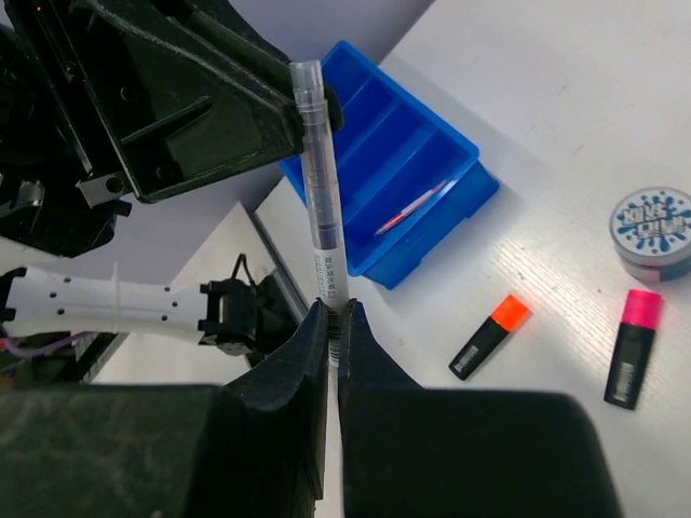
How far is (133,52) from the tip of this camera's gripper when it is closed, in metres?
0.117

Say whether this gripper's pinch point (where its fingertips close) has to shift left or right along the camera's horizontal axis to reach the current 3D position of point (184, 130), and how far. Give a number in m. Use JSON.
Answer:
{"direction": "left", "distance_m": 0.055}

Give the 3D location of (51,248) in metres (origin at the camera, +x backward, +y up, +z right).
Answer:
(-0.280, 0.005, -0.203)

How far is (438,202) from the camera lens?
0.459m

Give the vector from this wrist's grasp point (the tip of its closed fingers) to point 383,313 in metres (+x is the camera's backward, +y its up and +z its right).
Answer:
(-0.400, -0.055, 0.043)

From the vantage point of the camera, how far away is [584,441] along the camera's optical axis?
0.031m

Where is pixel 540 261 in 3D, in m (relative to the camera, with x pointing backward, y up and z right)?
(-0.453, -0.006, 0.199)

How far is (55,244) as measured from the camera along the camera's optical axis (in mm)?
275

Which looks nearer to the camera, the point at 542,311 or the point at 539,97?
the point at 542,311

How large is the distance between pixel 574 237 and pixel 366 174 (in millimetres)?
298

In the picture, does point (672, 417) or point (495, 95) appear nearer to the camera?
point (672, 417)

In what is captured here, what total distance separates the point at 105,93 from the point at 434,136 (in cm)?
42.0

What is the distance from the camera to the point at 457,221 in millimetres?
518

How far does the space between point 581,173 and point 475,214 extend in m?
0.122

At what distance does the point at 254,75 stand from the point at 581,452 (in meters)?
0.130

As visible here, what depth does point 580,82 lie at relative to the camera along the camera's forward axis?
0.491 m

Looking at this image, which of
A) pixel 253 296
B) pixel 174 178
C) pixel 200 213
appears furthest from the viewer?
pixel 200 213

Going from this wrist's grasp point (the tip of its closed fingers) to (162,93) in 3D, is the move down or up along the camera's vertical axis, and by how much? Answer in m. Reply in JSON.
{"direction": "up", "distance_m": 0.077}

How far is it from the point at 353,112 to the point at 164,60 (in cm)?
52.7

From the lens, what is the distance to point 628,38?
0.473 metres

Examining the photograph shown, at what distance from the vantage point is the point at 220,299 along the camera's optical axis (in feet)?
1.707

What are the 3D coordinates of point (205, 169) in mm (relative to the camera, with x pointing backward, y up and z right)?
(-152, 31, -54)

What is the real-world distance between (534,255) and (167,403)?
475mm

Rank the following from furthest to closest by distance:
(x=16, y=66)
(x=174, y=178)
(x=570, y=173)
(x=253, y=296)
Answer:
(x=253, y=296), (x=570, y=173), (x=16, y=66), (x=174, y=178)

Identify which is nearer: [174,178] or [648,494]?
[174,178]

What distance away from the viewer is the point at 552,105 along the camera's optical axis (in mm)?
502

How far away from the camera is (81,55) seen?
5.73 inches
